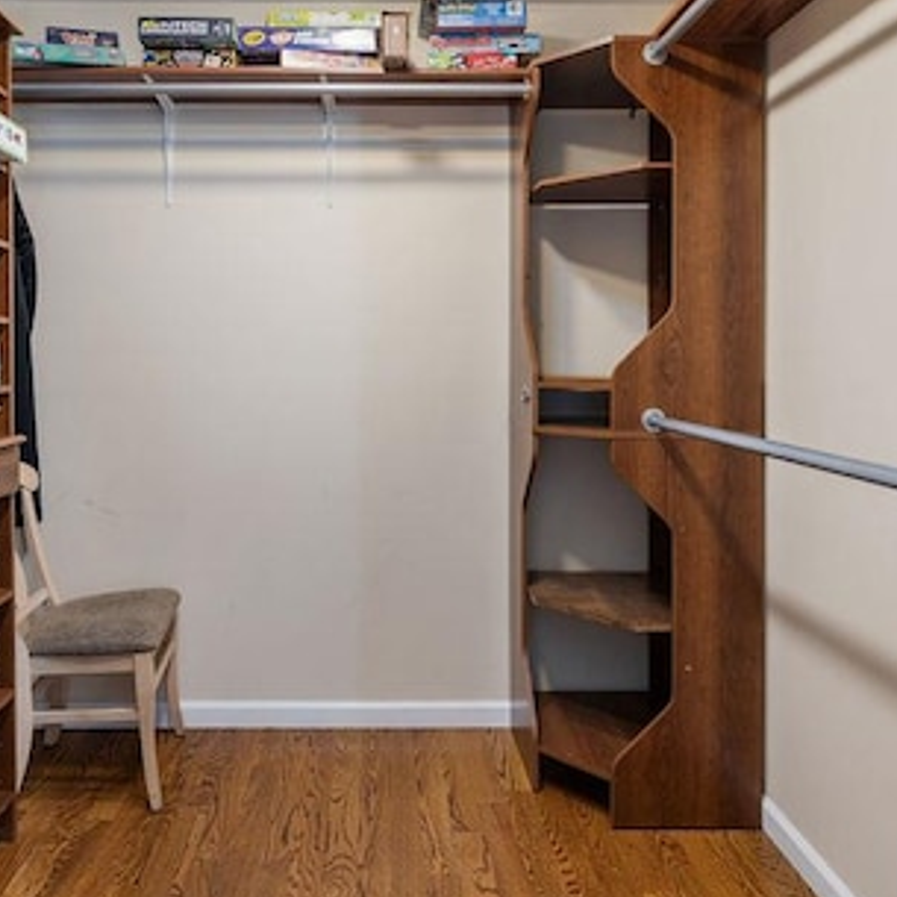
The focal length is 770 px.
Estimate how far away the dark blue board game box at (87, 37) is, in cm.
227.0
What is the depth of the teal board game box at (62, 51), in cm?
225.0
